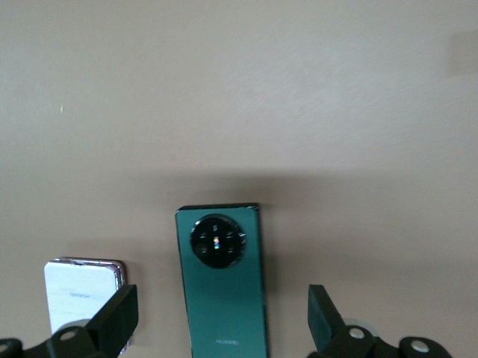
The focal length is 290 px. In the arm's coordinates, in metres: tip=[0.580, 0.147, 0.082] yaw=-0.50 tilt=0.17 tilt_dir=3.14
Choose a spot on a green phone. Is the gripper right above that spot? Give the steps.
Green phone: at (221, 287)
Spot straight below the gripper: (242, 242)
Gap right in the picture ≈ -0.020 m
Gap up in the picture ≈ -0.042 m
Picture right, in the arm's axes = (cos(yaw), sin(yaw)) = (cos(-0.50), sin(-0.50)) = (0.878, -0.479)
Picture up, in the arm's axes = (-sin(yaw), cos(yaw)) = (0.479, 0.878)
Move = gap right · picture right + gap up · picture up = -0.020 · (0.878, -0.479) + (-0.042) · (0.479, 0.878) = (-0.038, -0.027) m
New position = tip + move = (0.580, 0.147) + (-0.038, -0.027) = (0.542, 0.120) m
Distance to move = √((-0.038)² + (-0.027)²) = 0.047 m
Lined up (within 0.02 m)? 0.047 ≥ 0.02, so no
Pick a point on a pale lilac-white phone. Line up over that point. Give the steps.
Pale lilac-white phone: at (82, 290)
Spot straight below the gripper: (242, 242)
Gap right in the picture ≈ -0.149 m
Gap up in the picture ≈ -0.049 m
Picture right, in the arm's axes = (cos(yaw), sin(yaw)) = (cos(-0.50), sin(-0.50)) = (0.878, -0.479)
Picture up, in the arm's axes = (-sin(yaw), cos(yaw)) = (0.479, 0.878)
Move = gap right · picture right + gap up · picture up = -0.149 · (0.878, -0.479) + (-0.049) · (0.479, 0.878) = (-0.154, 0.028) m
New position = tip + move = (0.580, 0.147) + (-0.154, 0.028) = (0.426, 0.175) m
Distance to move = √((-0.154)² + 0.028²) = 0.157 m
Lined up to begin with (within 0.02 m)? 0.157 ≥ 0.02, so no
